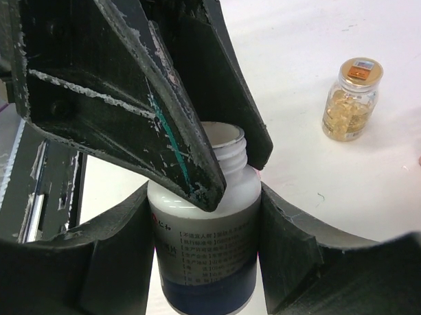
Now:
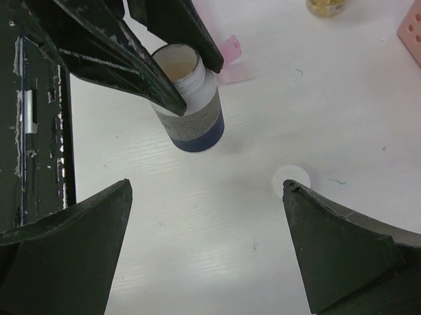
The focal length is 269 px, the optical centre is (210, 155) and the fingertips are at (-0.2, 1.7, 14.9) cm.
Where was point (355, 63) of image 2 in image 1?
[379, 190]
